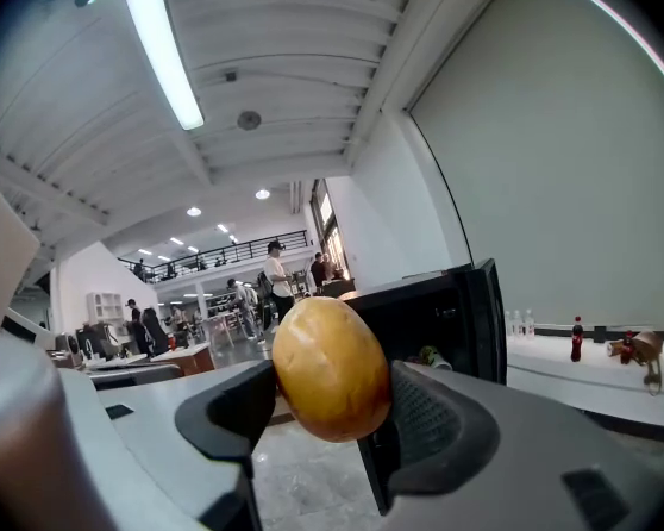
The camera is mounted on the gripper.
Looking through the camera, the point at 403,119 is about 1.67 m away.
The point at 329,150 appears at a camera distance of 2.72 m.
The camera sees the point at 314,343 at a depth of 0.08 m.
